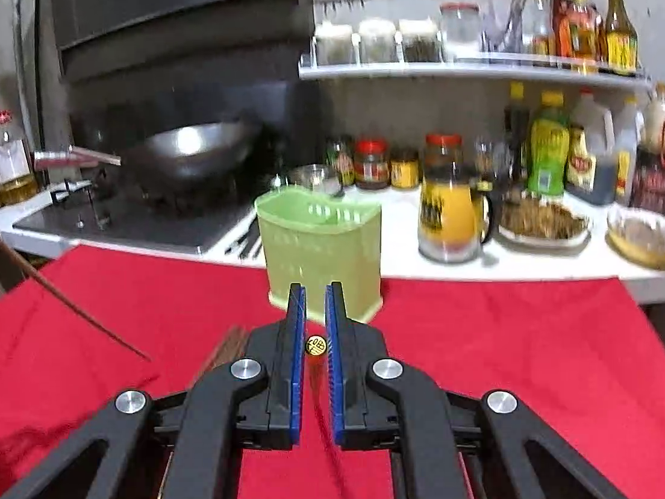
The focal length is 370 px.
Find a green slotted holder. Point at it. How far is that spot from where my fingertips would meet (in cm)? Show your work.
Where the fingertips would meet: at (316, 306), depth ≈ 12.9 cm
Green slotted holder: at (321, 251), depth ≈ 39.4 cm
Forward = object depth - fingertip depth = 39.4 - 12.9 = 26.5 cm
Right of the fingertips ≈ 0.8 cm
Down from the fingertips ≈ 1.4 cm
Straight-line distance = √(forward² + right² + down²) = √(26.5² + 0.8² + 1.4²) = 26.5 cm
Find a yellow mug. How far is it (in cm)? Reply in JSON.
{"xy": [454, 215], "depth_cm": 49.8}
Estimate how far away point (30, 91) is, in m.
1.111
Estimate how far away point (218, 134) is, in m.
0.922
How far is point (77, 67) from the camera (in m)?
1.009
